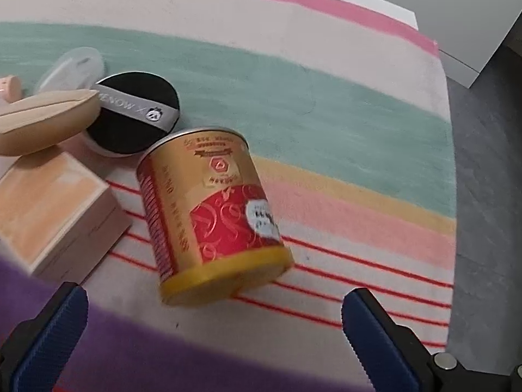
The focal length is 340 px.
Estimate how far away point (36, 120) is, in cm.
13.7
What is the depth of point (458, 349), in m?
0.55
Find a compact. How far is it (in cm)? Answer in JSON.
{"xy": [139, 103], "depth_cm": 18.2}
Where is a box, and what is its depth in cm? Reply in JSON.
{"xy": [57, 218], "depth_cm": 13.9}
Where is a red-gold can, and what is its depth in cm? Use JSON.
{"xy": [217, 243], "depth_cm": 12.4}
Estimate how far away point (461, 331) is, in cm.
57.0
